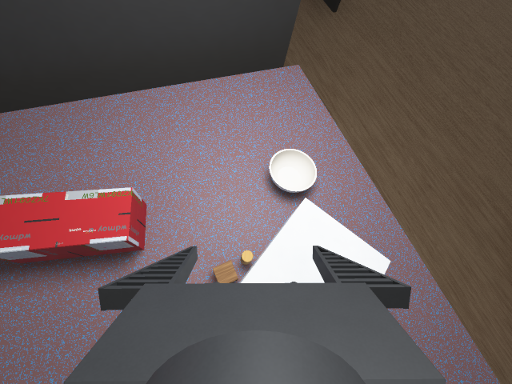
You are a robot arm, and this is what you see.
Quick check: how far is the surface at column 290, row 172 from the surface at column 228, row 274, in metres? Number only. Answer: 0.206
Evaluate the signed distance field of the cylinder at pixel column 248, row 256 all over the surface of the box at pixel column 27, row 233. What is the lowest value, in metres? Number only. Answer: 0.140
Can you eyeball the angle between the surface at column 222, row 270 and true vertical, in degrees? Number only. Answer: 90
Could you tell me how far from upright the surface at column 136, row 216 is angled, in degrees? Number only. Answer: 0
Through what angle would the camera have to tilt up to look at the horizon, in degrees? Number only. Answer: 65
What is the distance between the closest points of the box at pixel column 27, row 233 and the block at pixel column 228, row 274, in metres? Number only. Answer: 0.104
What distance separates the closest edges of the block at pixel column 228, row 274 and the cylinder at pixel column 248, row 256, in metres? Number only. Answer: 0.015
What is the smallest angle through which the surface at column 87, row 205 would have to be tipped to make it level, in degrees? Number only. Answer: 0
